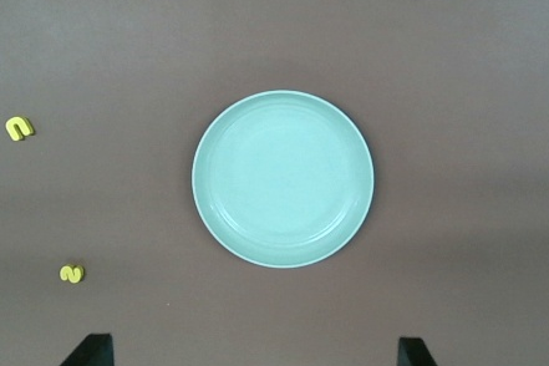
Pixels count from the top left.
the blue plate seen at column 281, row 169 vertical misalignment, end effector frame:
2 centimeters up
camera depth of the blue plate:
54 centimeters
